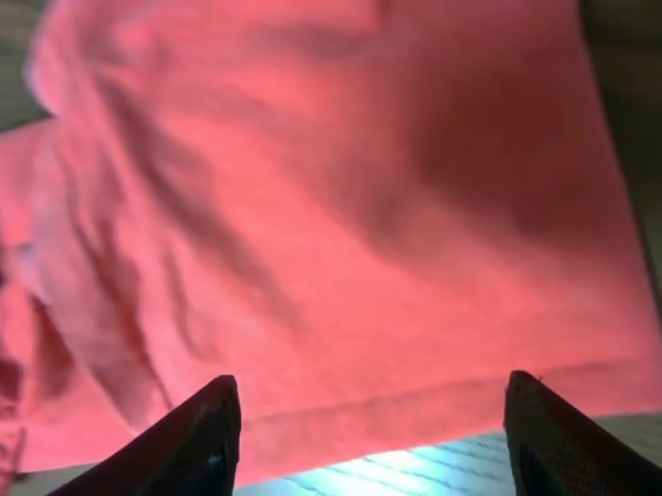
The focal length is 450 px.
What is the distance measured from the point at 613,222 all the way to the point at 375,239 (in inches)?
3.23

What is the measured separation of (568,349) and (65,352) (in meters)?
0.208

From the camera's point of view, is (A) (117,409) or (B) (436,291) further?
(A) (117,409)

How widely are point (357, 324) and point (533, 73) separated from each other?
0.109m

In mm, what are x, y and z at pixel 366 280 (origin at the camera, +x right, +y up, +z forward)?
(14, -12, 171)

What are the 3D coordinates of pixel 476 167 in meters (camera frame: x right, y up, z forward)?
(0.051, 0.028, 0.152)

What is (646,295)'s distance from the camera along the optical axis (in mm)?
144

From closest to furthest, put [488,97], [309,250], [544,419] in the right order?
[544,419] < [488,97] < [309,250]

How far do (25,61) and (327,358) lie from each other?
0.175 m

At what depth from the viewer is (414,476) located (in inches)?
7.13

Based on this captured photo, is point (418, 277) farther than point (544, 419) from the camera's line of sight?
Yes

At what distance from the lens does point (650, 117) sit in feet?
0.441

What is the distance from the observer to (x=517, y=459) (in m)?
0.085

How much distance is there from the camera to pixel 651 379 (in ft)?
0.486

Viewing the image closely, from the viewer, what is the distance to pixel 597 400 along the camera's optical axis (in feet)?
0.507

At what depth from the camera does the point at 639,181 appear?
13.8cm

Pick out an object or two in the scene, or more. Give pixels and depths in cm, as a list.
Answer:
- cloth (348,207): 16.8 cm

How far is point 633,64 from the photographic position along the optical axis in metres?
0.133
